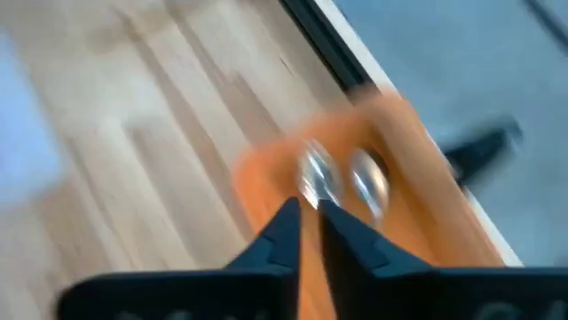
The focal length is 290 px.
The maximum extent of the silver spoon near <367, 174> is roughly 2.1 inches.
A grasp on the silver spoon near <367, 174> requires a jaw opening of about 1.0 inches.
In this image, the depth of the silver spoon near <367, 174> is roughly 9.0 inches.
